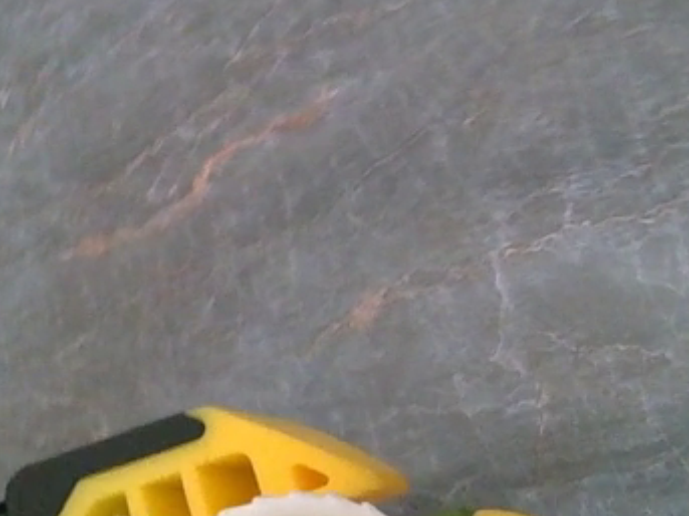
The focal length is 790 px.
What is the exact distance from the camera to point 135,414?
0.392 m

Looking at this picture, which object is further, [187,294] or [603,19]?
[187,294]

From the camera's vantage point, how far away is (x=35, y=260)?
43.8cm

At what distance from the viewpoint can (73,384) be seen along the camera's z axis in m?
0.413

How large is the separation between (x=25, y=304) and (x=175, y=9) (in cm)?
18.5

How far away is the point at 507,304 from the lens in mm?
323

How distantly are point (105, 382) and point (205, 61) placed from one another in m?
0.175

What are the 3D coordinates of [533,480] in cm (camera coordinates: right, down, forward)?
(7.3, 8.7, 30.8)

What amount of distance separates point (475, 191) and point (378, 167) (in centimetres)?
4.7

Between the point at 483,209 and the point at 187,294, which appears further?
the point at 187,294

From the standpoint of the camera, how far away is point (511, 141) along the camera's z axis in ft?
1.089

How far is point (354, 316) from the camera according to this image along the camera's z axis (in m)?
0.350

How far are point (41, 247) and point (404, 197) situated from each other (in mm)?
218

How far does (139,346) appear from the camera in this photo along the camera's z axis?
398 mm

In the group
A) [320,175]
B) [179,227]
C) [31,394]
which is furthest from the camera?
[31,394]

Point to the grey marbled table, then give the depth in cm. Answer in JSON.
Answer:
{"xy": [467, 85], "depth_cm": 34.4}

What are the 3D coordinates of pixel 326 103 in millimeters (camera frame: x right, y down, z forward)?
(-9, -73, 373)

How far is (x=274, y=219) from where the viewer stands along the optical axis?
375mm
